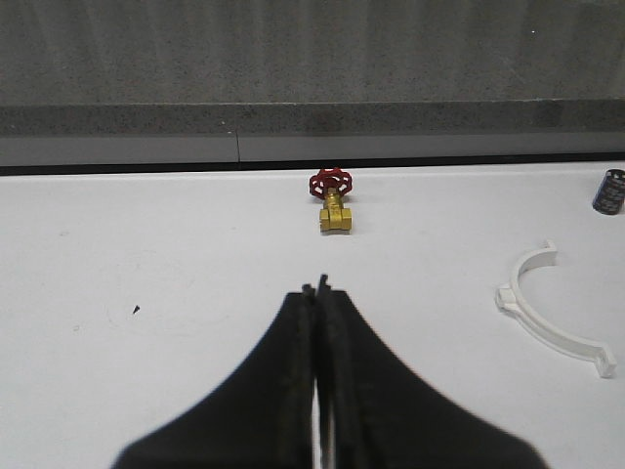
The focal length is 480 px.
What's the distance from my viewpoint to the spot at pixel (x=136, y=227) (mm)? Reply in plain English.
The camera sees the spot at pixel (x=136, y=227) at a depth of 541 mm.
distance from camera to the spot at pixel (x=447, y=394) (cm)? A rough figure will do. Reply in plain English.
From the lens, the spot at pixel (x=447, y=394) is about 38 cm away.
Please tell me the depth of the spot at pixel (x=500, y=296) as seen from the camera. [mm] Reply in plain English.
The camera is separated from the spot at pixel (x=500, y=296) by 449 mm.
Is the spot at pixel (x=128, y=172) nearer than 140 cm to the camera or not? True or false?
true
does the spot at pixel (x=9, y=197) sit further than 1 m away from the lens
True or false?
false
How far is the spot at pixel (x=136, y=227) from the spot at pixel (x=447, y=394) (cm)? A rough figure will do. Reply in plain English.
The Euclidean distance from the spot at pixel (x=136, y=227) to the spot at pixel (x=447, y=394) measures 37 cm.
